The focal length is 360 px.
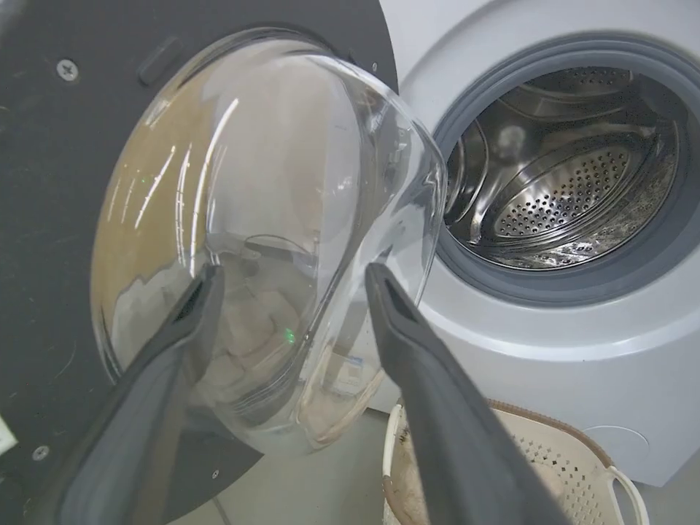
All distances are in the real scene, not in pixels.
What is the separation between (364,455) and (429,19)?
2.236ft

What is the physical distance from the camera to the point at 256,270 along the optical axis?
0.195m

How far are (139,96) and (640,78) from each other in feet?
1.676

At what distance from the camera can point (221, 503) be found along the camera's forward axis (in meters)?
0.556

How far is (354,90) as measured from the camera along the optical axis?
0.722 ft

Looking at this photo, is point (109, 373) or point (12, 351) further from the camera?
point (109, 373)

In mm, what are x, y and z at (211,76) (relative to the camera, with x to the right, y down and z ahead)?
(-72, -98, 177)

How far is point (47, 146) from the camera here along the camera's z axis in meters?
0.128

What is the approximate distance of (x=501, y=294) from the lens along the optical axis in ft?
1.825

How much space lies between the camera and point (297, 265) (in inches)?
8.14

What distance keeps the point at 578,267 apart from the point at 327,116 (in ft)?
1.621

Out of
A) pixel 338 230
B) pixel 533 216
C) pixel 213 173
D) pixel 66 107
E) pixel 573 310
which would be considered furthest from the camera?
pixel 533 216

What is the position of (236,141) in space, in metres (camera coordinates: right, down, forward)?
(-0.059, -0.063, 0.179)

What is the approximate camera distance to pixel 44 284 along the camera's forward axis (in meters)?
0.141

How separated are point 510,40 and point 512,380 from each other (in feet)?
1.568

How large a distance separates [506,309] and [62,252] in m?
0.557

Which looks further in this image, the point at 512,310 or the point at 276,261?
the point at 512,310

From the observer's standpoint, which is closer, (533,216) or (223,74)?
(223,74)

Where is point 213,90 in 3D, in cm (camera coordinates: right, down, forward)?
(-7.1, -9.0, 17.6)

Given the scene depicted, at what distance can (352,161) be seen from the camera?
0.221m

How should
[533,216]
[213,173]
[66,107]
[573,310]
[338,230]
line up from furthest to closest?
1. [533,216]
2. [573,310]
3. [338,230]
4. [213,173]
5. [66,107]

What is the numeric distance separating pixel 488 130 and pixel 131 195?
0.805 meters

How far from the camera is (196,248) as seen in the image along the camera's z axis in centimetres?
17.1
